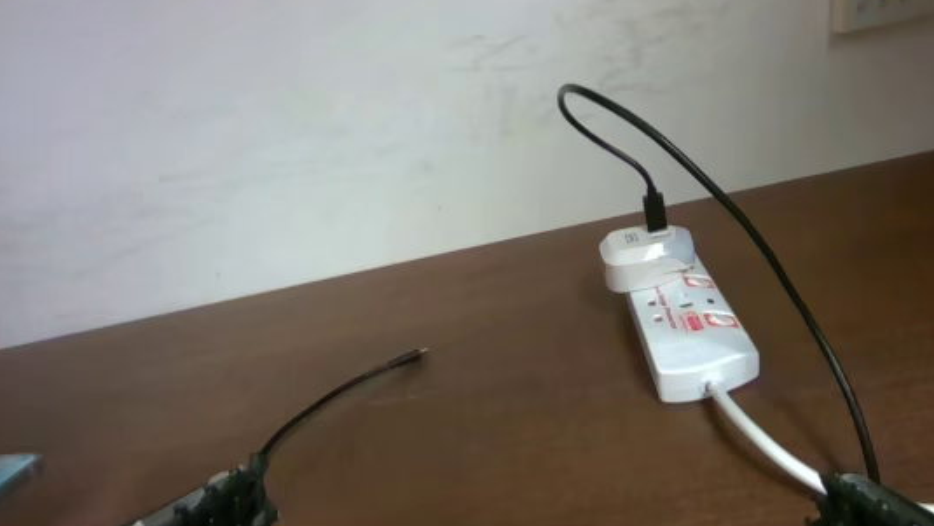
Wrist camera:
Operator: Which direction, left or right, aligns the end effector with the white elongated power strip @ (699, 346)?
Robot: Right.
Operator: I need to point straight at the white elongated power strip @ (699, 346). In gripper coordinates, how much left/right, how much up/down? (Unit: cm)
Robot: Right 9.5 cm, down 10.7 cm.
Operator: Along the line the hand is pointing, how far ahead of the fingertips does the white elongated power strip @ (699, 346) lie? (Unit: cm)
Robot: About 23.7 cm.
